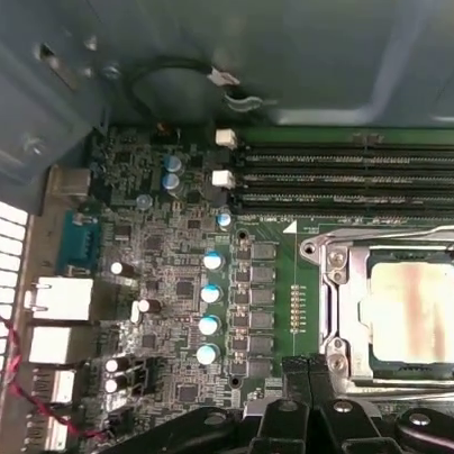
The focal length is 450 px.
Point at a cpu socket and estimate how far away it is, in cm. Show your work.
Position in the image: (414, 315)
Edges: (413, 230), (418, 390)
Size in pixels = √((418 - 413)² + (390 - 230)²) = 160 px
Actual size ≈ 7.0 cm
Depth = focal length · actual size / size in pixels = 450 · 7.0 / 160 = 19.7 cm
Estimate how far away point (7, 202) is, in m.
0.17
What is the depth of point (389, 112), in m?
0.22
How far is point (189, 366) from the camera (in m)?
0.20
